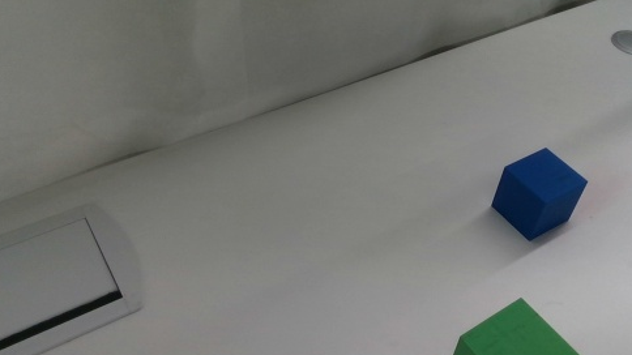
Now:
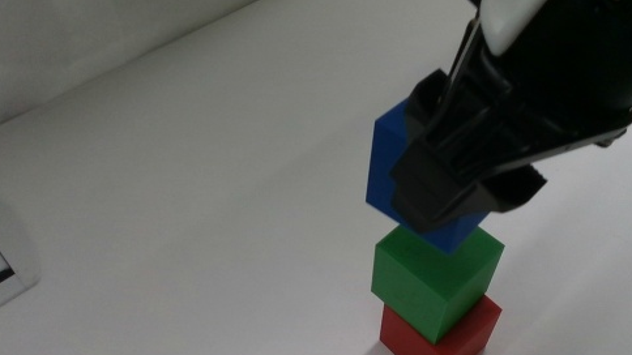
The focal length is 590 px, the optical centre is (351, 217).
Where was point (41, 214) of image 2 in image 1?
[152, 246]
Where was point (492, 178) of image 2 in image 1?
moved
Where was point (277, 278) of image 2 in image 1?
[353, 343]
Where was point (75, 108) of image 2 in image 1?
[194, 154]
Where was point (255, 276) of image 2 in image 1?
[333, 337]
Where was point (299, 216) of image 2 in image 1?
[381, 287]
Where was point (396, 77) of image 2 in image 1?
[489, 168]
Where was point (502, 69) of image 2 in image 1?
moved
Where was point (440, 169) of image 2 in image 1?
moved
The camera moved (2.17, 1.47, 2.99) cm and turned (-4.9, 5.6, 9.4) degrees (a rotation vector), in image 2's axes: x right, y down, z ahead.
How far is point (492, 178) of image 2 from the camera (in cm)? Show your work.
In image 1: it moved, so can't triangulate
Estimated depth ≈ 18.5 cm
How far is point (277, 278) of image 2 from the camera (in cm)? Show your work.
In image 1: (353, 343)
Lens distortion: small
Without the rotation = (353, 343) rotated by (4.9, -5.6, -9.4) degrees = (312, 294)
Disparity in x = 312 - 277 = 35 px
Pixels from centre = 312 - 351 = -39 px
Depth = (focal length · move right - pixels from centre · move ahead) / disparity = (590 · 2.17 - (-39) · 2.99) / 35 = (1280.3 - (-116.61)) / 35 = 1396.91 / 35 = 39.9 cm
